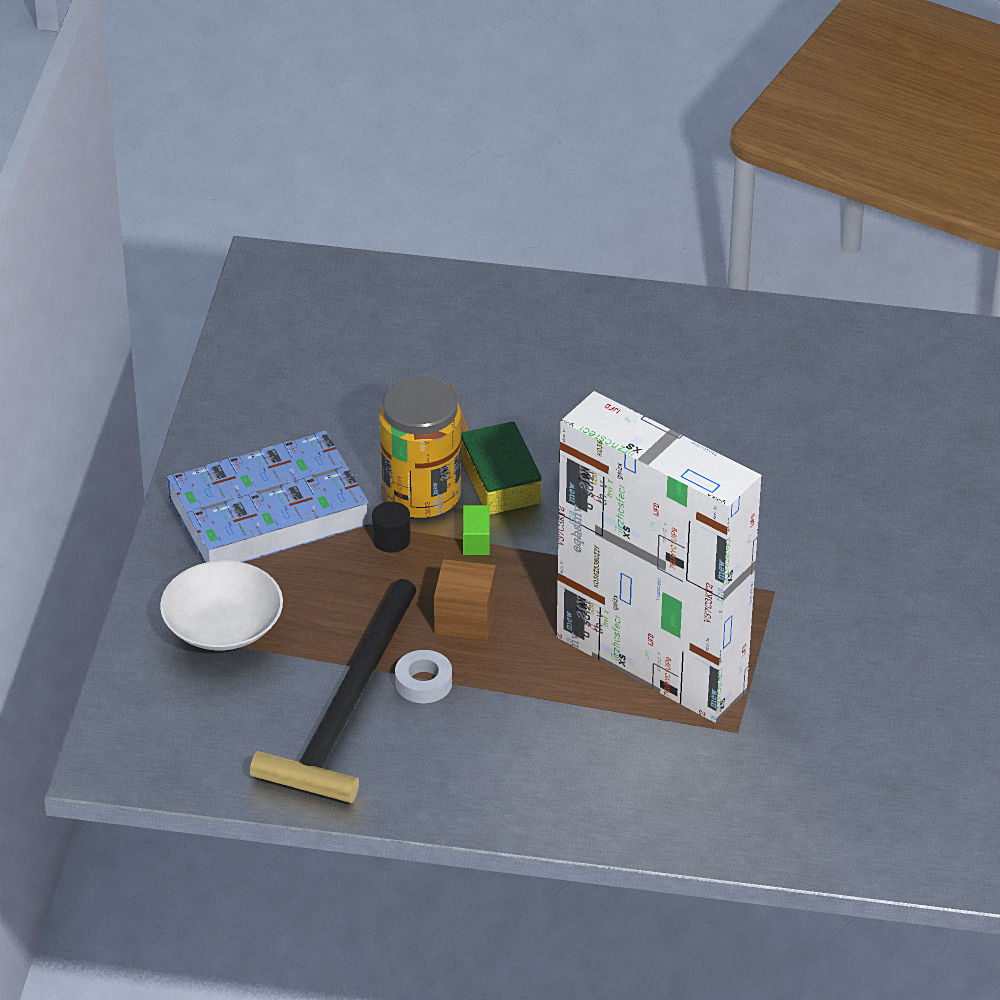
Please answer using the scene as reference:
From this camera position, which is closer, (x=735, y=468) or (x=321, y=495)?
(x=735, y=468)

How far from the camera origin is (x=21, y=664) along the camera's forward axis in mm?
4338

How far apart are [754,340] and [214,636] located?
775 millimetres

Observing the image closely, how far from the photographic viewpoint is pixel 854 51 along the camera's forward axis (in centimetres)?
512.4

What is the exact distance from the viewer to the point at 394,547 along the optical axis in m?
4.155

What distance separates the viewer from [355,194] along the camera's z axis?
5630 millimetres

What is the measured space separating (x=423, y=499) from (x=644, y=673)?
0.345 metres

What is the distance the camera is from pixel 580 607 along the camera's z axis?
13.148 ft

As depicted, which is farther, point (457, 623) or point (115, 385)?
point (115, 385)

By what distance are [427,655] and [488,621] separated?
81 millimetres

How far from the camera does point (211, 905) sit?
15.183ft

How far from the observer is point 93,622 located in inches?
184.53

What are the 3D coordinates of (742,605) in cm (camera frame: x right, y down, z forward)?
(24.9, 10.8, 389.6)

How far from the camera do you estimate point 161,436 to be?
5.243 meters

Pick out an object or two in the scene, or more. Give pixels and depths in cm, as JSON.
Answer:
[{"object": "box", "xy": [656, 555], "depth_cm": 387.6}, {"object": "book", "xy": [268, 500], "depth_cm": 417.1}]

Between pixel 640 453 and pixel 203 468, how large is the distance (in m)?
0.614

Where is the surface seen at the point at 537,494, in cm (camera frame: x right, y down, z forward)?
(4.2, -0.6, 420.5)

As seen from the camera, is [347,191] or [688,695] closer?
[688,695]
